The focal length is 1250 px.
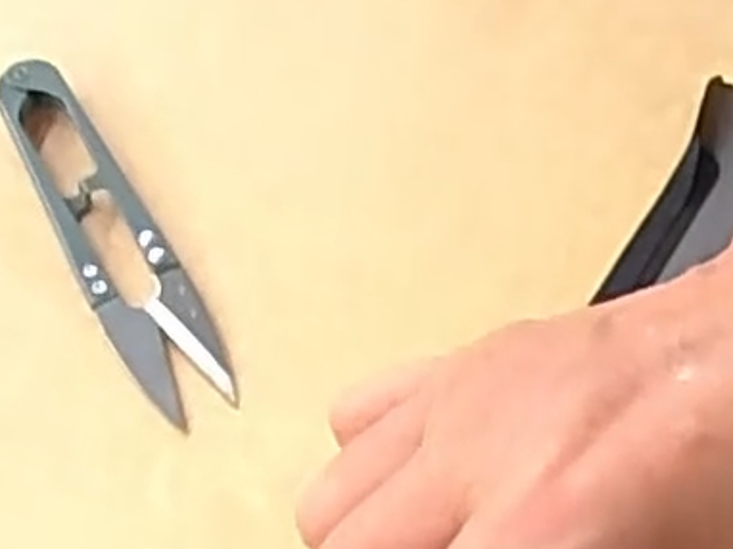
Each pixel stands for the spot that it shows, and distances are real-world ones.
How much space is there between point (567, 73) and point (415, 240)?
69 mm

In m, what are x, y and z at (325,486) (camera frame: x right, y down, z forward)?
(-0.008, 0.041, 0.242)

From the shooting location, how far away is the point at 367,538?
22.6cm

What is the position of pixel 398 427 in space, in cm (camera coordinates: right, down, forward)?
(0.6, 2.9, 24.3)

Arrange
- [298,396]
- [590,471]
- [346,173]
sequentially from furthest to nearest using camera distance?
[346,173] > [298,396] > [590,471]

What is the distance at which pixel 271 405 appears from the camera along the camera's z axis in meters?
0.284

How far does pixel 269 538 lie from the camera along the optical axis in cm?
26.9

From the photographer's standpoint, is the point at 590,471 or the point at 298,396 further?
the point at 298,396

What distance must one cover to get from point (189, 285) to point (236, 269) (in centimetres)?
1.2

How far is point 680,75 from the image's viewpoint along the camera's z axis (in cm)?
33.3

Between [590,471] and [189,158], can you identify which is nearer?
[590,471]

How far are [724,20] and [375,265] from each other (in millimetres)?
125

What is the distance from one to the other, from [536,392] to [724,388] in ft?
0.103

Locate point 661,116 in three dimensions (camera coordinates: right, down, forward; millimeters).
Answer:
(78, -42, 328)

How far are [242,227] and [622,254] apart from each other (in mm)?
93

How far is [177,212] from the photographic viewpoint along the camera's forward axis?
312mm

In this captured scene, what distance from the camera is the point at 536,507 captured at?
199mm

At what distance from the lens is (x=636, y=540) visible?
196mm

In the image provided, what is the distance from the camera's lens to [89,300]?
297 millimetres

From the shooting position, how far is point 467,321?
294 mm

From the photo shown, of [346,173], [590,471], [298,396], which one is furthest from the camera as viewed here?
[346,173]

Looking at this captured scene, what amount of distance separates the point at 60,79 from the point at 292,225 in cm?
7.1

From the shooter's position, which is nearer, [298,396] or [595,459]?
[595,459]
